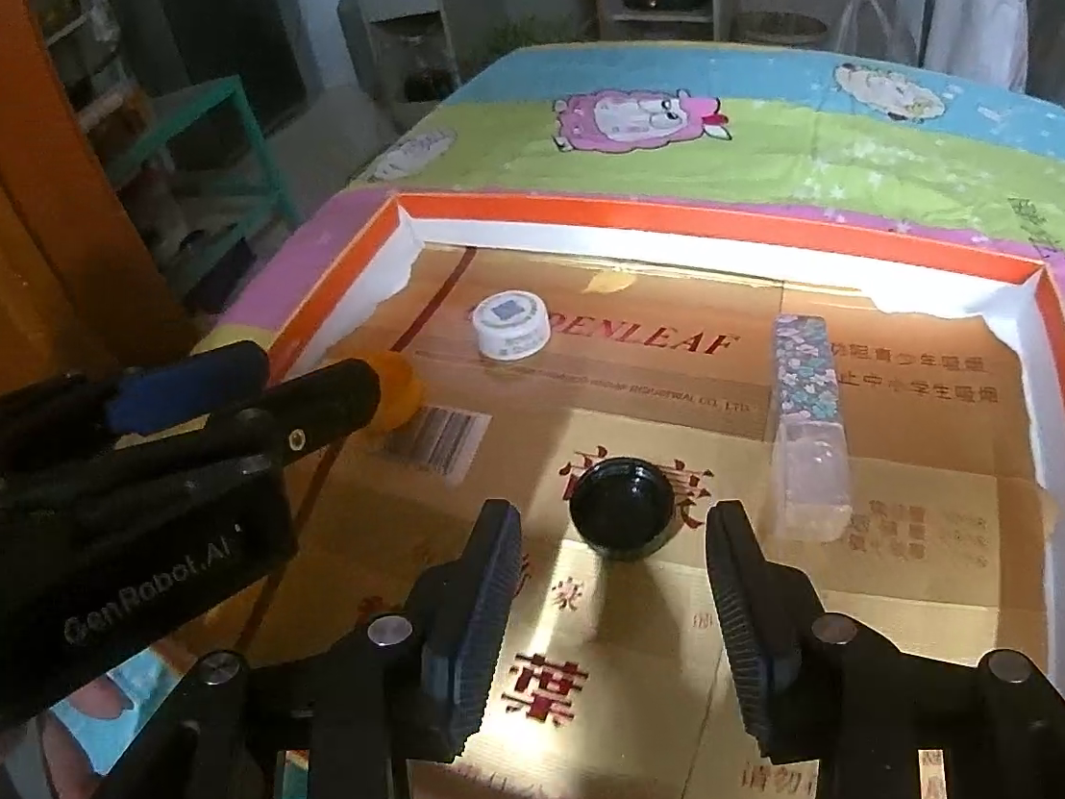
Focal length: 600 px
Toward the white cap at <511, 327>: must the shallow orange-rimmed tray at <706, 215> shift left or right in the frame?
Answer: left
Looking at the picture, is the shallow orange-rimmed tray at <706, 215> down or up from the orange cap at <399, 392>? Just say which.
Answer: up
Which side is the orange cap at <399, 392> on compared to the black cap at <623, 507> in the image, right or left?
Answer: left
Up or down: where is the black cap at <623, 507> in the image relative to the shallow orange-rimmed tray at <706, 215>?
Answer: down
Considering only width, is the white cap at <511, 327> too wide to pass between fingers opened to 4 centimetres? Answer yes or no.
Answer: no
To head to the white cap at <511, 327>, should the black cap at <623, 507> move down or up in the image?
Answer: up
